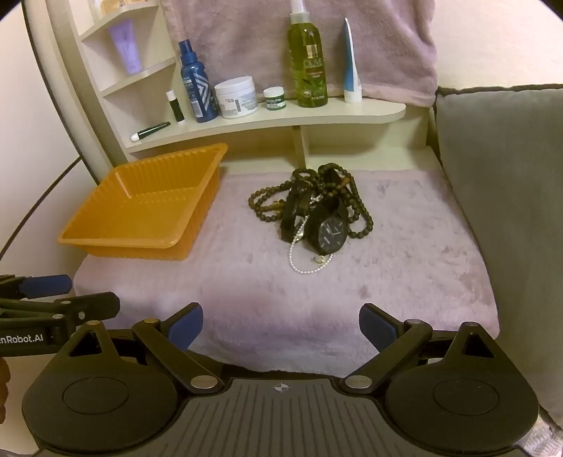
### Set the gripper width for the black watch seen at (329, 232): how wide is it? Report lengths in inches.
2.5 inches

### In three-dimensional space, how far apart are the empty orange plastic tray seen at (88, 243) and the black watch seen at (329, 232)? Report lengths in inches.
13.4 inches

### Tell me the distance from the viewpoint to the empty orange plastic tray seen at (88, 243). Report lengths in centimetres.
30.4 centimetres

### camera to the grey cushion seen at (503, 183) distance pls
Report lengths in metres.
0.213 metres

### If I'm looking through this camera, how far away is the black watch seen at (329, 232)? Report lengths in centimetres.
29.5 centimetres

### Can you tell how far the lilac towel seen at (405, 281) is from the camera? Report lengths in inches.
10.5 inches

